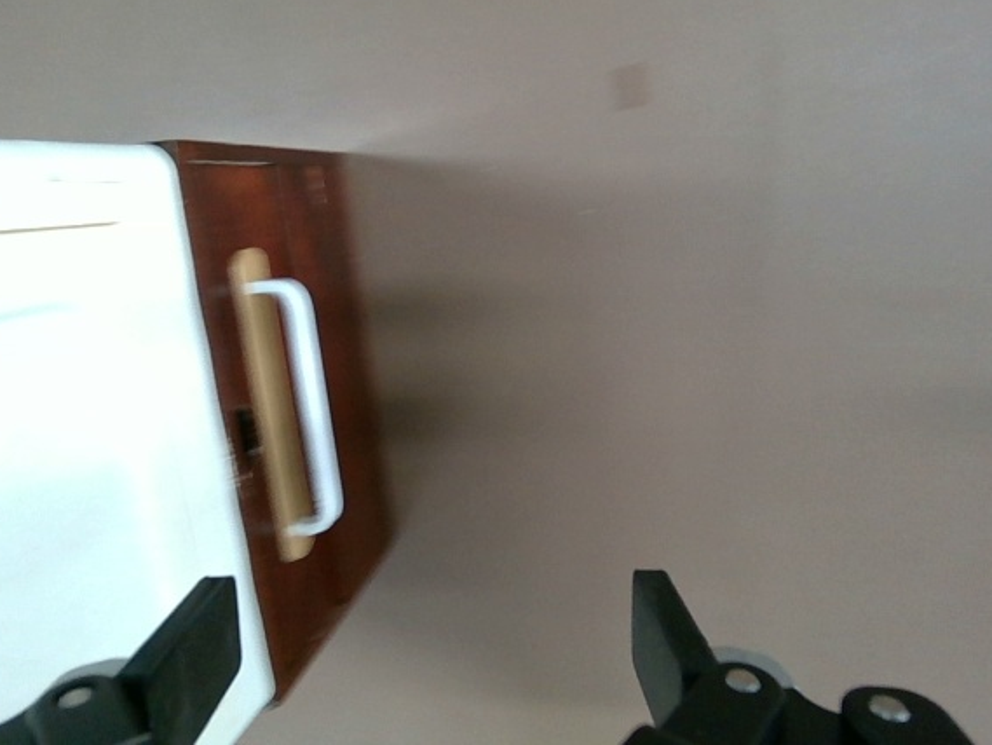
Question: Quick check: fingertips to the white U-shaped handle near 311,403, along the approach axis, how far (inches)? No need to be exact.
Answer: 11

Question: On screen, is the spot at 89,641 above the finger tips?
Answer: no

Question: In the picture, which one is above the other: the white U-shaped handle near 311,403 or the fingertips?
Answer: the white U-shaped handle near 311,403

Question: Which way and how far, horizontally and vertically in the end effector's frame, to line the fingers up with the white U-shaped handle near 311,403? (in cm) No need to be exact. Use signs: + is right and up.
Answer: [-10, -4]

